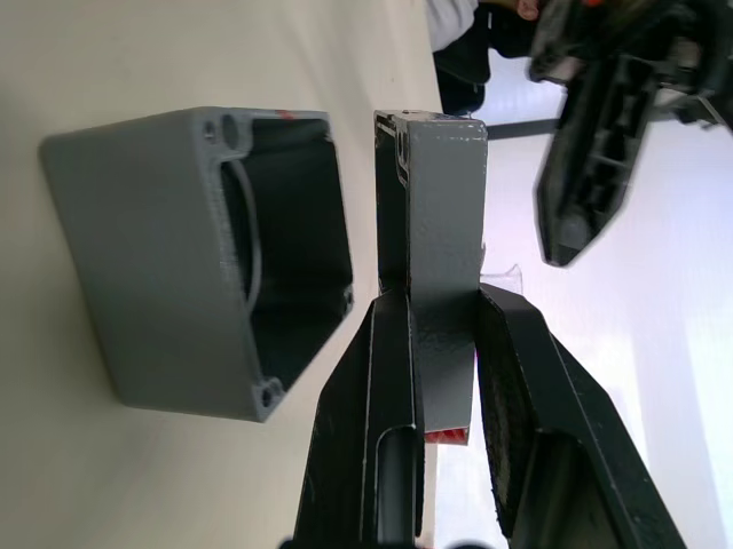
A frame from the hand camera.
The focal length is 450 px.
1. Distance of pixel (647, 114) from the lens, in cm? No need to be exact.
About 14 cm.
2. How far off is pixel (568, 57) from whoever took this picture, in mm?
About 149 mm.
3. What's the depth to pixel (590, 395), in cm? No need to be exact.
About 6 cm.
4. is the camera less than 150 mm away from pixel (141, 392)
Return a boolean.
True
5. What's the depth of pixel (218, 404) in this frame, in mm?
About 105 mm.
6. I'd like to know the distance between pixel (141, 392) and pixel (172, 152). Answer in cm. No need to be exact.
About 6 cm.
